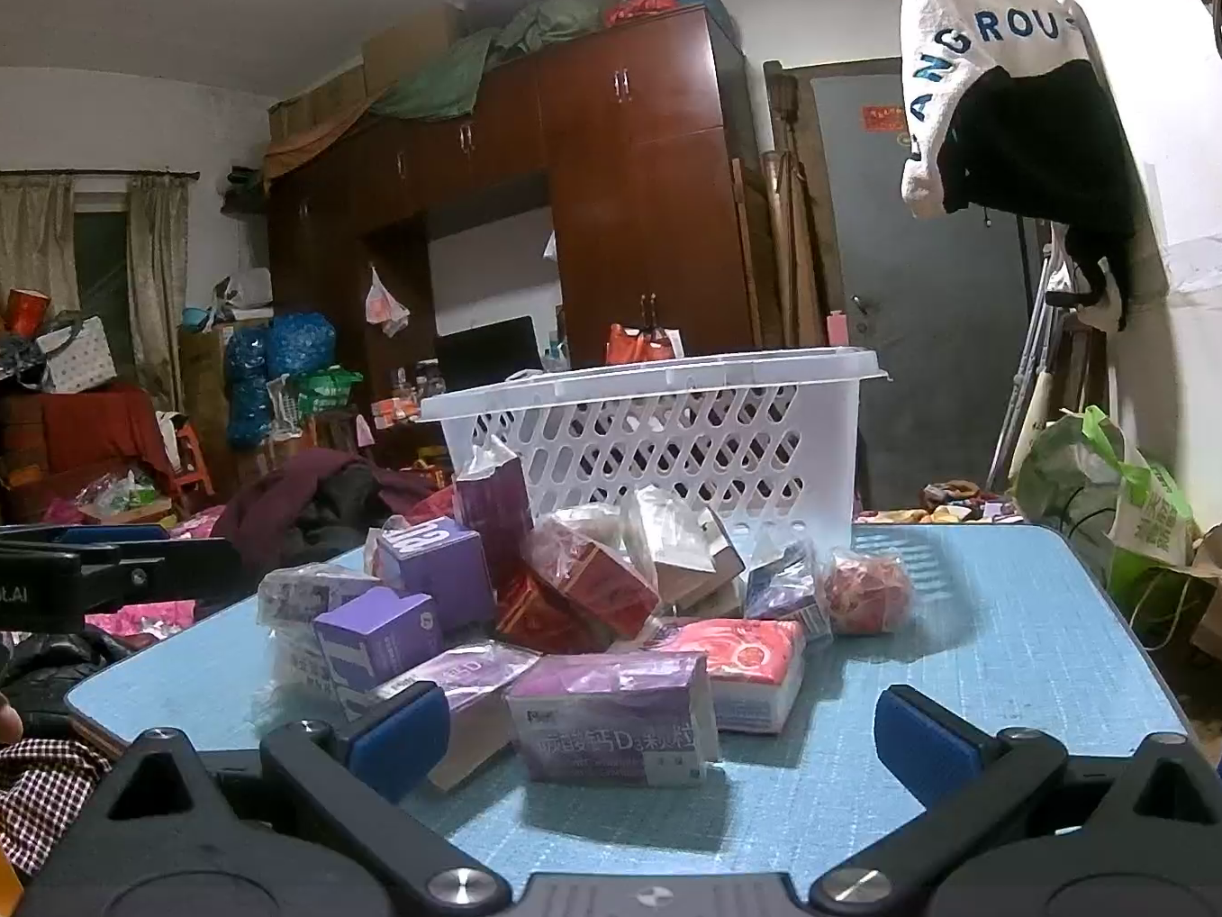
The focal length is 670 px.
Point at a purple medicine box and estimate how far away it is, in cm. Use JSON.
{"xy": [629, 718], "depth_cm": 20.7}
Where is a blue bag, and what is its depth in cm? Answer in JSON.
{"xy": [300, 340], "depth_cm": 285.7}
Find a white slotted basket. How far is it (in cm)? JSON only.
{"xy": [755, 433], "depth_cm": 36.1}
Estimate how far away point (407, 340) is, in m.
3.233
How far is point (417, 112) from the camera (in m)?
2.560
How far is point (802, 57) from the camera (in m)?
2.443
